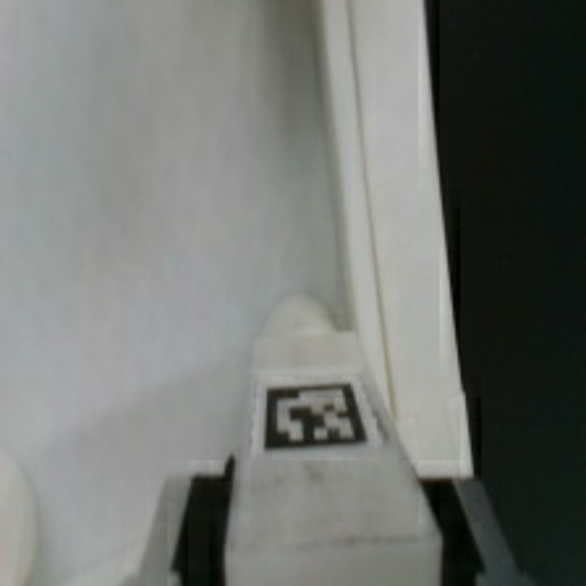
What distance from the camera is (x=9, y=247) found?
13.9 cm

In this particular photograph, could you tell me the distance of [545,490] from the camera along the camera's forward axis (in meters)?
0.164

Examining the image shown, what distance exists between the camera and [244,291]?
0.480 ft

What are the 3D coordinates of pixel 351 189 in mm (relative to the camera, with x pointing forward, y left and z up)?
(121, -16, 16)

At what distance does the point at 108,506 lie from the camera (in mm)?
151

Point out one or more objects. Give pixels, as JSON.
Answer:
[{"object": "leg", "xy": [320, 432]}]

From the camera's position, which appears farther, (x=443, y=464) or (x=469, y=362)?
(x=469, y=362)

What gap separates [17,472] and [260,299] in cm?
9.2

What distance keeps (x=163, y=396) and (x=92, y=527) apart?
0.125ft

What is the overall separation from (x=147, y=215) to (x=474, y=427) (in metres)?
0.128

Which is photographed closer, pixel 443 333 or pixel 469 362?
pixel 443 333

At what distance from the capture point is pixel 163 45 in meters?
0.136

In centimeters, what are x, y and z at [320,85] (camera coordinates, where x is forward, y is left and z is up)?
(13.9, -0.8, 3.8)

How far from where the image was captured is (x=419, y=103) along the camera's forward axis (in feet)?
0.392

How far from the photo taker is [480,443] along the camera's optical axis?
160 mm

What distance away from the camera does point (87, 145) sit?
0.138m

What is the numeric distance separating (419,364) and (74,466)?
12.1 cm
